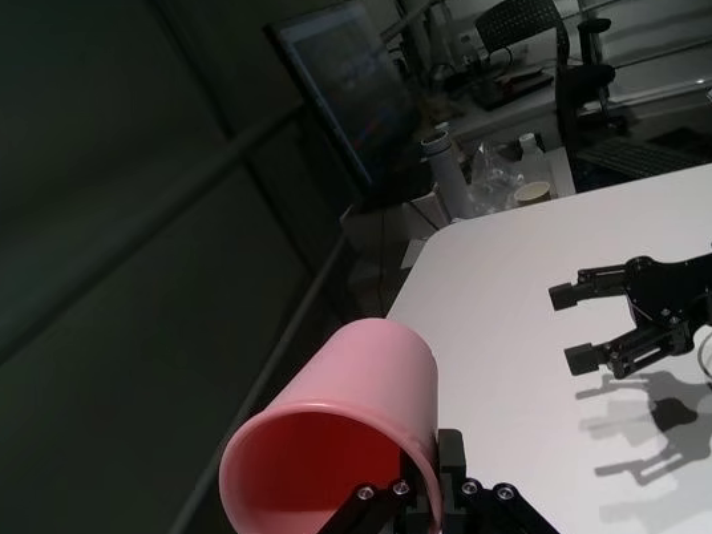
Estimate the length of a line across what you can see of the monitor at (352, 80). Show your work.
Actual size ≈ 36.0 cm
Endpoints: (312, 14), (399, 158)
Size in pixels = √((399 − 312)² + (158 − 14)²) = 168 px
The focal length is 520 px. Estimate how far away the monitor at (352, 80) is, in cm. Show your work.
Depth = focal length × actual size / size in pixels = 520 × 36.0 / 168 = 111.4 cm
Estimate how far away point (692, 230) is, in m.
0.590
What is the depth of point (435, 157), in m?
1.151
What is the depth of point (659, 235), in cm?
60.8
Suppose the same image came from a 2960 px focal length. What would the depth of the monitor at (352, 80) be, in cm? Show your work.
Depth = focal length × actual size / size in pixels = 2960 × 36.0 / 168 = 634.3 cm
